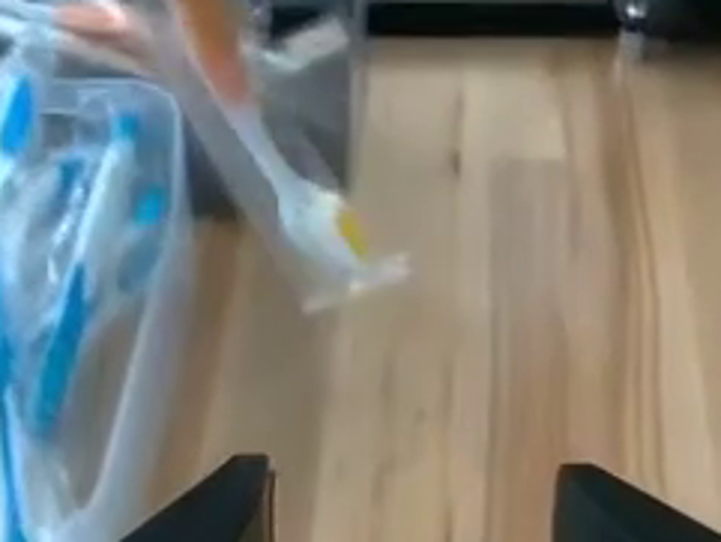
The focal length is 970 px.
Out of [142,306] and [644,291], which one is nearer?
[142,306]

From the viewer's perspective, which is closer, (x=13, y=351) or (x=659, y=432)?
(x=13, y=351)

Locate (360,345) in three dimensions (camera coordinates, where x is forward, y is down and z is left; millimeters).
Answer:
(369, 29, 0)

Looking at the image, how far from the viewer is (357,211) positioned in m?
0.418

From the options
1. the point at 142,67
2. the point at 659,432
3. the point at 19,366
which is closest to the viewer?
the point at 19,366

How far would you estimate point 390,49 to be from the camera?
0.493 m

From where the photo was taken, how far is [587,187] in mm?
420

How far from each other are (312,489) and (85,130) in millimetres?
148

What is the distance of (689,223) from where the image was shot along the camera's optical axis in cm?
40.4

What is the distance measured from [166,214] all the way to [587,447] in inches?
6.70

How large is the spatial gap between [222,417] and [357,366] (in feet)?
0.176

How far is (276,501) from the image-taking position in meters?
0.327

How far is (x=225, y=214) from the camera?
41.7cm

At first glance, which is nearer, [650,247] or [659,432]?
[659,432]

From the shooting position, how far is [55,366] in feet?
1.025

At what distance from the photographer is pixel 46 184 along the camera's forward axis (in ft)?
1.076

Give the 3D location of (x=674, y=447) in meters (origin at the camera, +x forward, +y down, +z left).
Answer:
(0.333, 0.061, -0.108)

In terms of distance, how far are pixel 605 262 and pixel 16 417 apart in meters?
0.231

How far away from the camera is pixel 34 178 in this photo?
326mm

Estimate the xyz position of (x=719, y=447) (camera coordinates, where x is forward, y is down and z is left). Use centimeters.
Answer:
(33.3, 6.1, -12.3)

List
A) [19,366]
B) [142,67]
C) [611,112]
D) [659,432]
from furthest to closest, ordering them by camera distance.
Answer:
1. [611,112]
2. [142,67]
3. [659,432]
4. [19,366]

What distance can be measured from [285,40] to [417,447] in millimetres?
169

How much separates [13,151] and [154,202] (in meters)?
0.056
